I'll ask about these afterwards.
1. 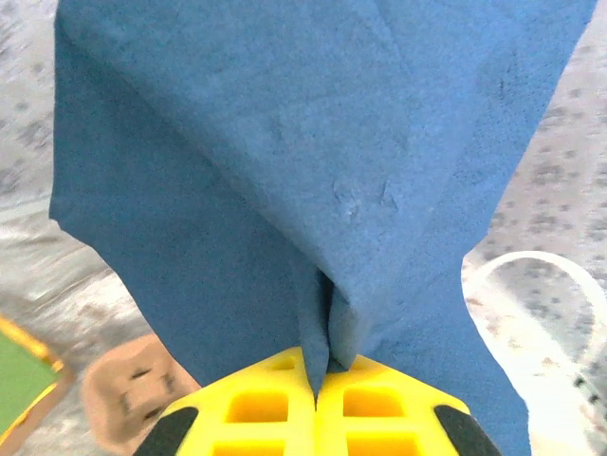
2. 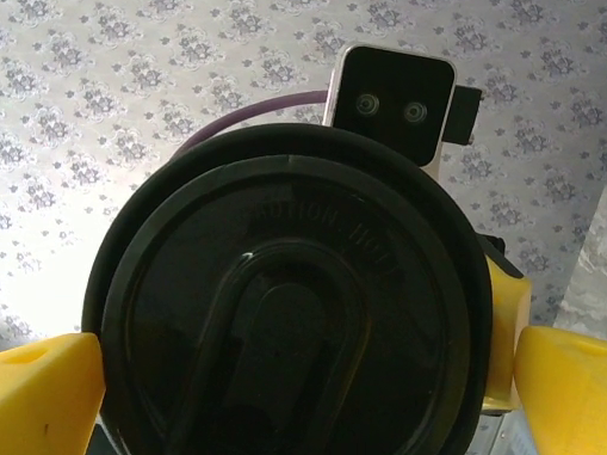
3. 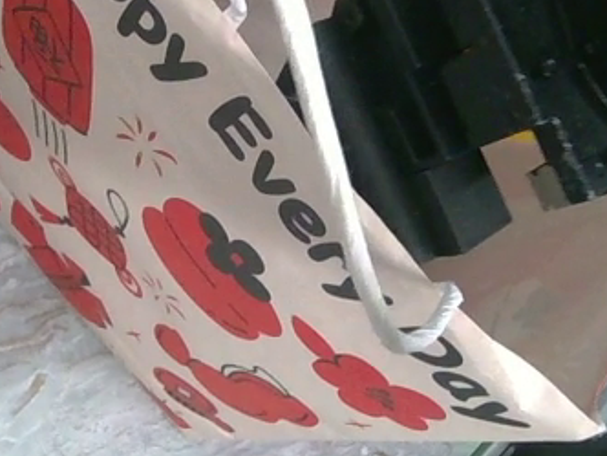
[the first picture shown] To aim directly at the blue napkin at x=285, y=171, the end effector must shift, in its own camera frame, up.
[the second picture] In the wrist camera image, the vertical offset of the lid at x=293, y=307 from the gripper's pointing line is 8 mm up.
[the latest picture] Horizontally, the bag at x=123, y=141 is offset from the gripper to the left.
